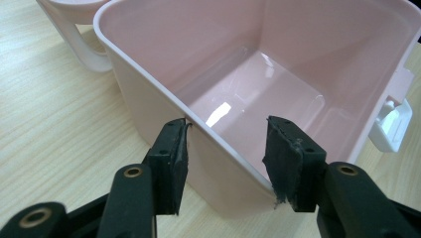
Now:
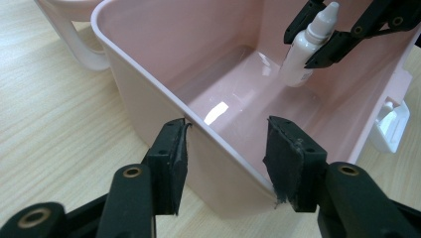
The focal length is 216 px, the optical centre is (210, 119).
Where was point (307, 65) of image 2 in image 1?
moved
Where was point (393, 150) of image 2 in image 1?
[395, 149]
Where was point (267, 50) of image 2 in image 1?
[269, 50]
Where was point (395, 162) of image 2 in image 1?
[400, 162]
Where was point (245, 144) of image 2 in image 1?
[248, 144]
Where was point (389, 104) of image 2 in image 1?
[390, 103]
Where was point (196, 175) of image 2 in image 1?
[198, 175]
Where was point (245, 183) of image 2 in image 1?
[247, 183]
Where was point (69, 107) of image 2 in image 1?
[73, 109]
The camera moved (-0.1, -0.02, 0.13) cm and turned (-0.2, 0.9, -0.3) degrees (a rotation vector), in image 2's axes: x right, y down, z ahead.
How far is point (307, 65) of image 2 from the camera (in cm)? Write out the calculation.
Same point in image 1: it moved, so can't triangulate
Estimated depth ≈ 19.5 cm
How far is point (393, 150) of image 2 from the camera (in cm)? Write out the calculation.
Same point in image 1: (395, 149)
Lens distortion: small
Without the rotation = (395, 149) rotated by (0.2, -0.9, 0.3) degrees = (389, 149)
Shift in x = 389 - 393 = -4 px, too small to triangulate
Estimated depth ≈ 13.3 cm
